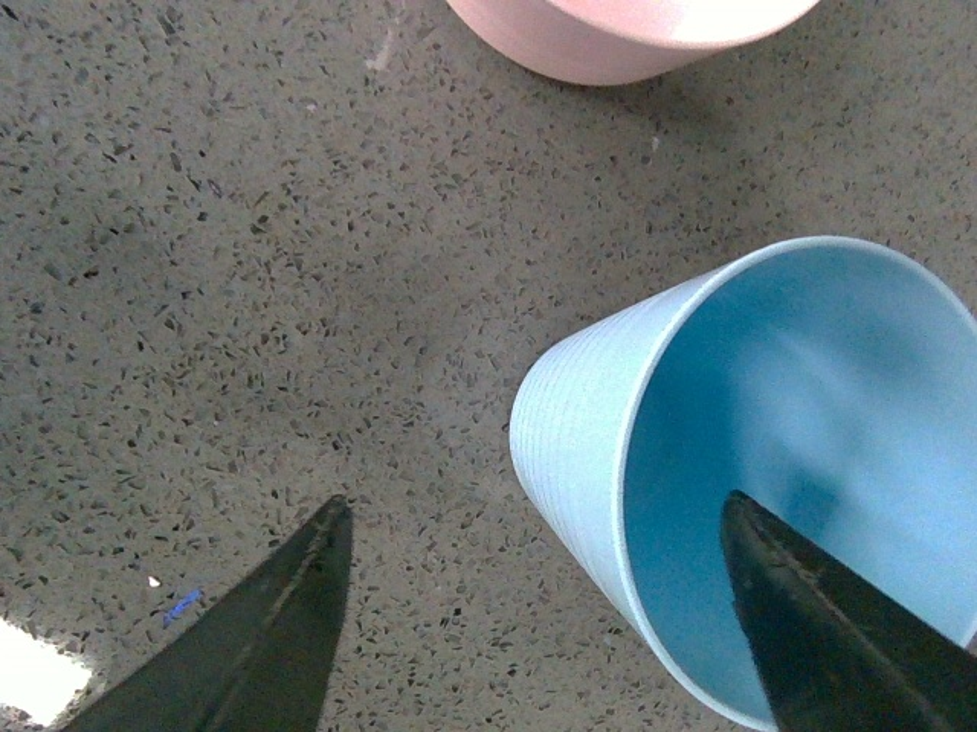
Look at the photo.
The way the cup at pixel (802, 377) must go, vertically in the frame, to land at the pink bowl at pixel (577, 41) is up.
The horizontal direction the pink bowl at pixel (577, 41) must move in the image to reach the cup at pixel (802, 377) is right.
